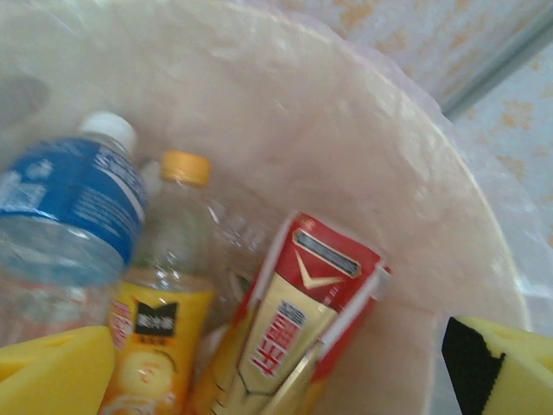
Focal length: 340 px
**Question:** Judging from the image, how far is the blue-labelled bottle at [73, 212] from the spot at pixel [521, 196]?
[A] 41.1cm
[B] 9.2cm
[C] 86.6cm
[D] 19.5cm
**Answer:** D

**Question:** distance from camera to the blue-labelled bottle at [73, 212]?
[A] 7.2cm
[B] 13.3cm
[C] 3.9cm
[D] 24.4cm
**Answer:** B

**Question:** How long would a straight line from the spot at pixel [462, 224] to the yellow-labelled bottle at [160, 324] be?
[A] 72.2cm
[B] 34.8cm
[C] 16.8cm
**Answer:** C

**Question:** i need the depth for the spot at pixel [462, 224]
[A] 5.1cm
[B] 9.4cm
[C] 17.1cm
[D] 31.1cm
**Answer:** C

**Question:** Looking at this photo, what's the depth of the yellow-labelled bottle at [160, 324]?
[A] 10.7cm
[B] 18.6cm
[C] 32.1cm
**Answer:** B

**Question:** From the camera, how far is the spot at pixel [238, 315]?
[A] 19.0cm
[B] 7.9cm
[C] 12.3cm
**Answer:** A

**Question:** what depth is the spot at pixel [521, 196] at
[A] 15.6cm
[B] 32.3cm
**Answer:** A

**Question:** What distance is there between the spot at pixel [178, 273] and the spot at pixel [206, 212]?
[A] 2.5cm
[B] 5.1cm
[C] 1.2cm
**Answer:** B

